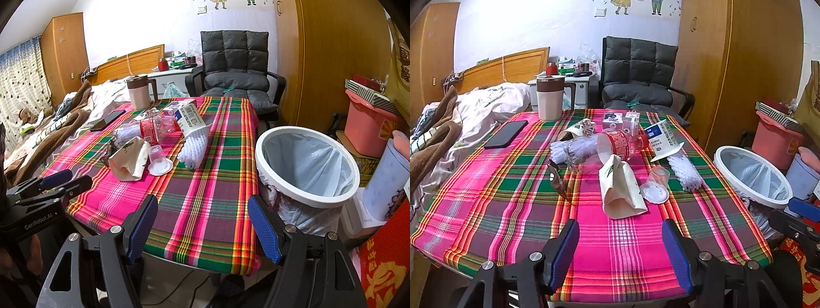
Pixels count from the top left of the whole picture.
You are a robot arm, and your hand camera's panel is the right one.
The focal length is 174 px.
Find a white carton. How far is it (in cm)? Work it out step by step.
Pixel: (661, 139)
Endpoints: (657, 122), (669, 155)
Size in the image = √((669 − 657)² + (155 − 122)²) = 35 px
Actual size ≈ 6.2 cm
Distance from the camera = focal length × actual size ÷ size in the image = 174 × 6.2 ÷ 35 = 30.8 cm
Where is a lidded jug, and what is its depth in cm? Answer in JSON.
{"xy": [549, 97], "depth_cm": 41.8}
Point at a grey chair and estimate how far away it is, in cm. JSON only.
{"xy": [638, 74], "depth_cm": 87.1}
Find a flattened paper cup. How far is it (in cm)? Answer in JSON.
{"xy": [621, 188], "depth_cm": 22.5}
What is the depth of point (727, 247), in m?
0.18
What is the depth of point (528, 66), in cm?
106.8
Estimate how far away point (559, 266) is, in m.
0.07
